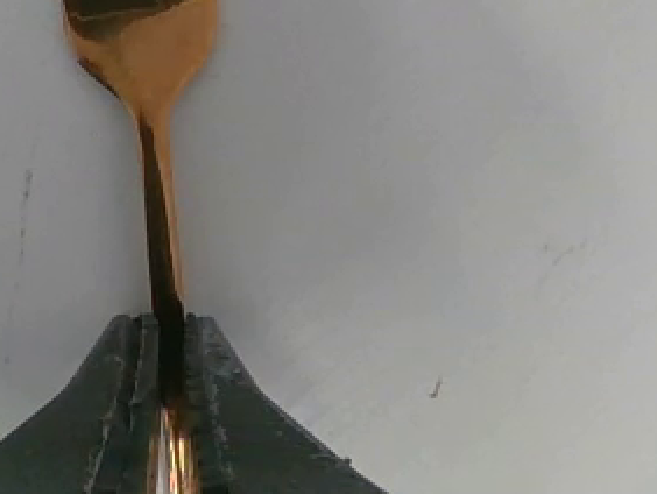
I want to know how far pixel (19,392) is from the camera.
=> 5.7 inches, roughly.
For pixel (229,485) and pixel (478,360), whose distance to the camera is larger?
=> Pixel (478,360), it's more distant.
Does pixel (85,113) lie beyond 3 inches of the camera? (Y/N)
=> Y
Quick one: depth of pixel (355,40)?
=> Roughly 5.8 inches.
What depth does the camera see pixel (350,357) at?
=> Roughly 6.3 inches from the viewpoint.
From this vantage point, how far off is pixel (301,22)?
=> Roughly 5.7 inches from the viewpoint.
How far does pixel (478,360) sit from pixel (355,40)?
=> 2.4 inches or so.
